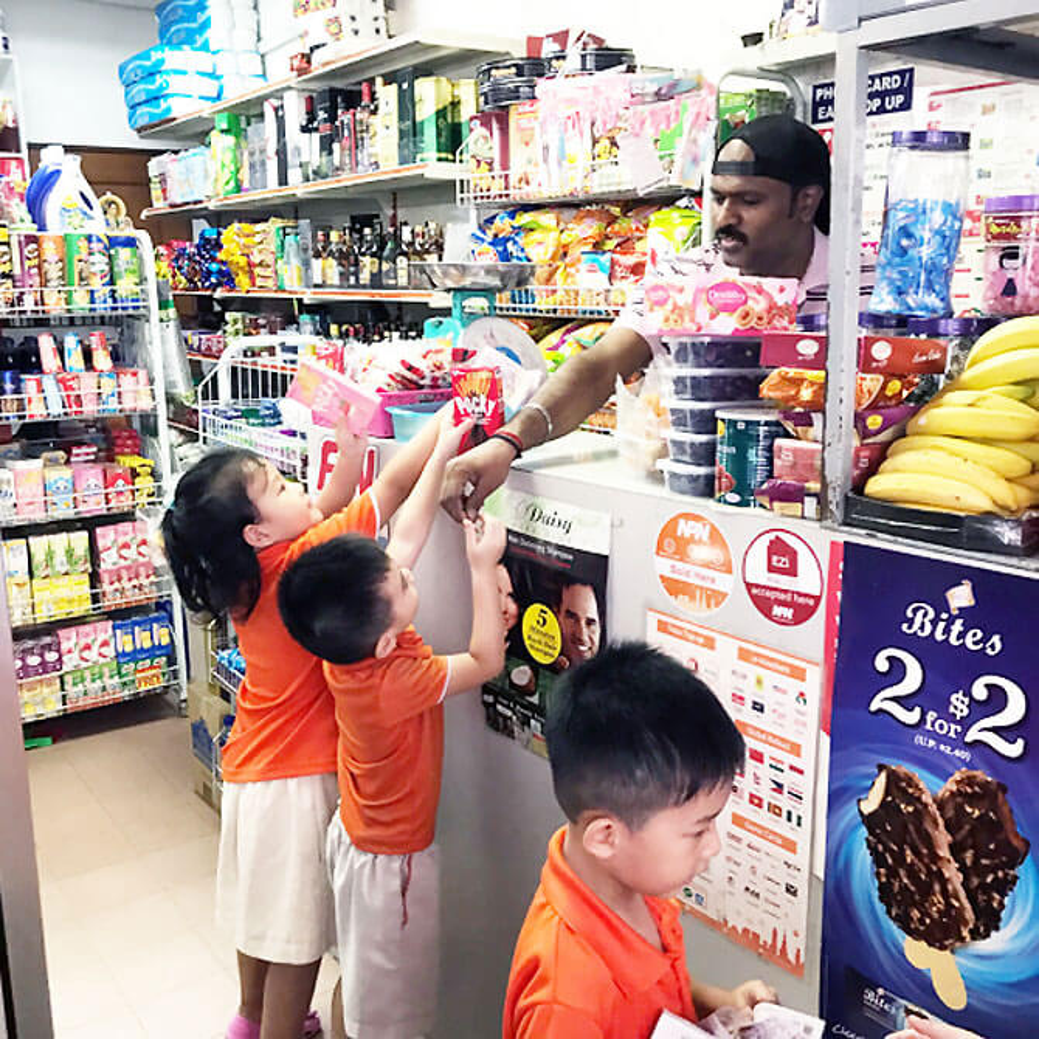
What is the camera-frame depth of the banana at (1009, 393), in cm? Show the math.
Edges: (985, 391), (1038, 387)
True size parallel to the image plane ≈ 6.0 cm
Size in pixels = √((1038 − 985)² + (391 − 387)²) = 53 px
Focal length ≈ 1090 px
Depth = focal length × true size ÷ size in pixels = 1090 × 6.0 ÷ 53 = 123.4 cm
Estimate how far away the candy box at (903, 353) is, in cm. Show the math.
Edges: (857, 355), (947, 357)
True size parallel to the image plane ≈ 10.5 cm
Size in pixels = √((947 − 857)² + (357 − 355)²) = 90 px
Depth = focal length × true size ÷ size in pixels = 1090 × 10.5 ÷ 90 = 127.2 cm
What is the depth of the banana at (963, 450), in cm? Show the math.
Edges: (894, 441), (1032, 467)
True size parallel to the image plane ≈ 15.4 cm
Size in pixels = √((1032 − 894)² + (467 − 441)²) = 140 px
Depth = focal length × true size ÷ size in pixels = 1090 × 15.4 ÷ 140 = 119.9 cm
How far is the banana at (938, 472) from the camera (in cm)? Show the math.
Edges: (881, 463), (1019, 503)
True size parallel to the image plane ≈ 15.8 cm
Size in pixels = √((1019 − 881)² + (503 − 463)²) = 144 px
Depth = focal length × true size ÷ size in pixels = 1090 × 15.8 ÷ 144 = 119.6 cm
